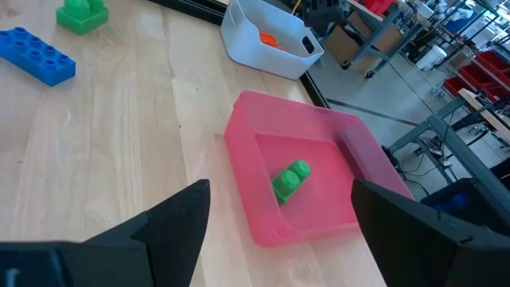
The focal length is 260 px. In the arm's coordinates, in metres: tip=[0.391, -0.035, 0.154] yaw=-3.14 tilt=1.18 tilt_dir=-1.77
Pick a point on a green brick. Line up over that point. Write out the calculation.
Green brick: pixel (288, 179)
Spot straight below the gripper: below the picture
Offset right in the picture ≈ 0.091 m
Offset up in the picture ≈ 0.118 m
Picture right, in the arm's axes = (cos(yaw), sin(yaw)) = (cos(-3.14), sin(-3.14)) = (-1.000, -0.002)
Picture up, in the arm's axes = (-sin(yaw), cos(yaw)) = (0.002, -1.000)
Move = offset right * picture right + offset up * picture up = 0.091 * (-1.000, -0.002) + 0.118 * (0.002, -1.000) = (-0.091, -0.118) m
Target = tip + move = (0.391, -0.035) + (-0.091, -0.118) = (0.300, -0.153) m
Length of the move = sqrt((-0.091)^2 + (-0.118)^2) = 0.149 m
Lined up before the move (within 0.02 m)? 0.149 >= 0.02, so no
